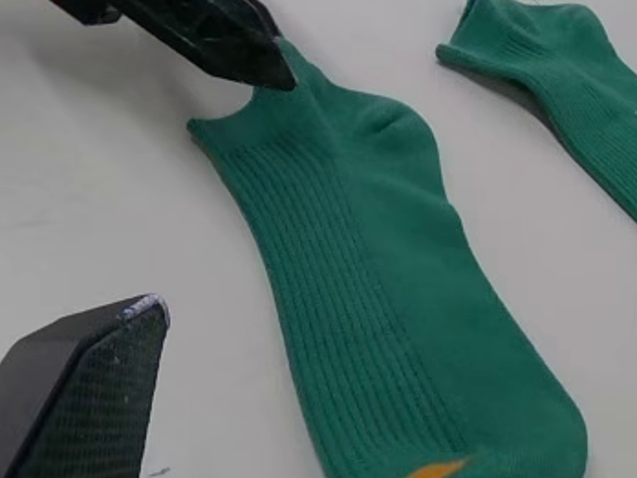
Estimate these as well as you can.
Which is nearer to the camera, would you say: point (83, 332) or point (229, 398)? Return JSON.
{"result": "point (83, 332)"}
What's the depth to point (625, 33), in cm? Return JSON.
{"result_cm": 40.7}
Ranking point (423, 101) and point (561, 427) by distance from the camera, which comes out farther? Return JSON.
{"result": "point (423, 101)"}
How far is point (44, 136) from where the picture was taken, in cm? Return JSON.
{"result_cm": 28.7}
What's the distance from my viewpoint to point (401, 290), in cm? Return JSON.
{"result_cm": 25.7}
I need the actual distance from point (83, 332) to point (561, 427), not the on-screen one. Report lengths in cm. Return JSON.
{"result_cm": 18.5}
Distance of point (423, 101) relative to point (625, 33), in cm? Return JSON.
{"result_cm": 15.6}
